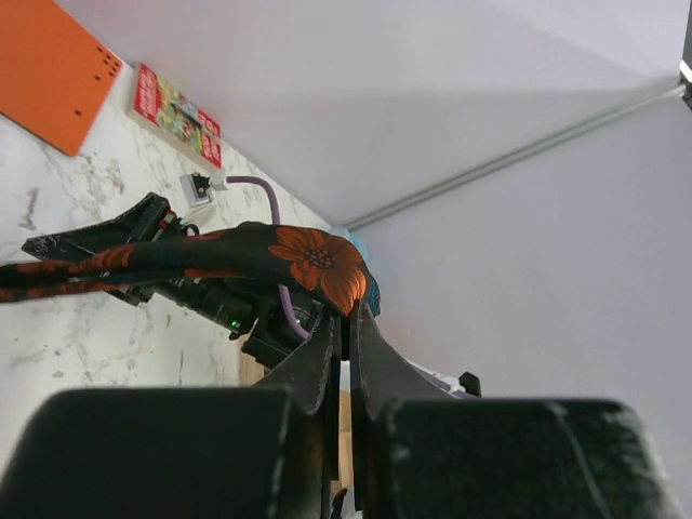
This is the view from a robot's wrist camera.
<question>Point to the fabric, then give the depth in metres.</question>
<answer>x=261, y=249, 0.154 m</answer>
